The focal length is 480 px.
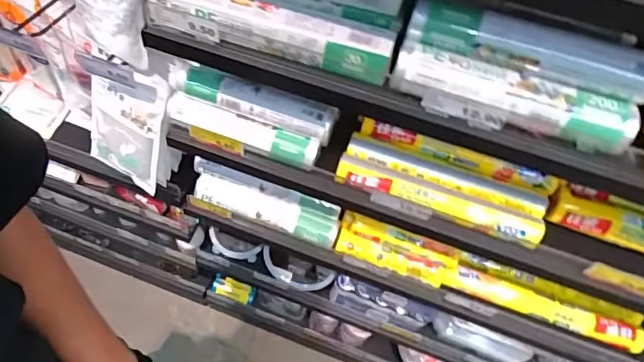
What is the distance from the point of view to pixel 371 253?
3.118 feet

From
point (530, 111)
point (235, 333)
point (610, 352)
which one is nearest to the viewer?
point (530, 111)

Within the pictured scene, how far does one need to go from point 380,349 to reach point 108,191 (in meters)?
0.86

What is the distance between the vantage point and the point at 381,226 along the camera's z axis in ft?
3.04

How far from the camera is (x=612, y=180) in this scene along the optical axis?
1.889 feet

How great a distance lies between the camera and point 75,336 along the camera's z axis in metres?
0.50

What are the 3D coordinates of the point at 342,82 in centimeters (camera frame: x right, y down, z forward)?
(2.4, -12.2, 58.3)

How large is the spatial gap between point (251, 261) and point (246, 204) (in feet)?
1.05

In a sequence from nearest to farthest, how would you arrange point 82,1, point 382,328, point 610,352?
point 82,1
point 610,352
point 382,328

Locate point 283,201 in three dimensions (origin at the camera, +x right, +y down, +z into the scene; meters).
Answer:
(-0.079, 0.039, 0.946)

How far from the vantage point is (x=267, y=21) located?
0.56m

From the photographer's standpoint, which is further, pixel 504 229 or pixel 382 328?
pixel 382 328

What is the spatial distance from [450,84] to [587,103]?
5.63 inches

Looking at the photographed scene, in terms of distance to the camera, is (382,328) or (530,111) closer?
(530,111)

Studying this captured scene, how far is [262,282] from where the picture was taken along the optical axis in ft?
3.99

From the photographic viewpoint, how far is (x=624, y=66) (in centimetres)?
52.6

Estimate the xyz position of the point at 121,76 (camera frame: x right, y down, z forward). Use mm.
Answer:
(-307, -159, 694)

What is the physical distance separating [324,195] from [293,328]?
79.1cm

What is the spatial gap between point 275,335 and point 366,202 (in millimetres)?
937

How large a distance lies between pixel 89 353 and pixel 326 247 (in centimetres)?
51.9

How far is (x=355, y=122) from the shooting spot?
32.46 inches

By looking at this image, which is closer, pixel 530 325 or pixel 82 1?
pixel 82 1

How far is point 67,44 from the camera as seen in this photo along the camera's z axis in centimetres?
79.6
